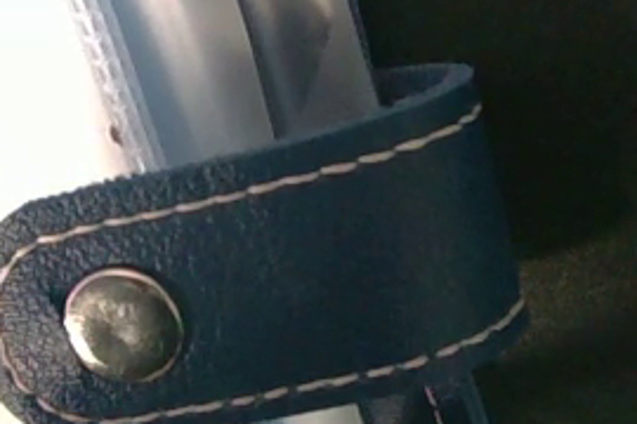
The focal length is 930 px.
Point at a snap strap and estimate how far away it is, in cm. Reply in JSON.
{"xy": [237, 281], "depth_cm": 6.9}
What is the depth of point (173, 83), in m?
0.08
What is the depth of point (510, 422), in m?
0.09
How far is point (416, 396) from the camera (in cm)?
8.8
